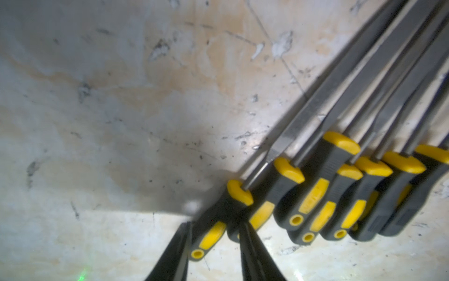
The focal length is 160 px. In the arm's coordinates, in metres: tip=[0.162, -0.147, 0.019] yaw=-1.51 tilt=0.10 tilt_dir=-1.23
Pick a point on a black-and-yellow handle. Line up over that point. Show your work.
Black-and-yellow handle: at (337, 147)
Spot straight below the gripper: (218, 228)
Error right in the image ≈ 0.060 m
Error up in the image ≈ 0.049 m
Image right, in the arm's axes = (cos(yaw), sin(yaw)) = (cos(-1.51), sin(-1.51)) = (0.061, -0.998)
Image up, in the arm's axes = (-sin(yaw), cos(yaw)) = (0.998, 0.061)
Move = error right × image right + error up × image up = 0.060 × (0.061, -0.998) + 0.049 × (0.998, 0.061) = (0.053, -0.057) m
New position = tip + move = (0.162, -0.147) + (0.053, -0.057) = (0.215, -0.204) m
Length of the move = √(0.053² + (-0.057)²) = 0.078 m
Lined up already (within 0.02 m)? 0.078 ≥ 0.02, so no
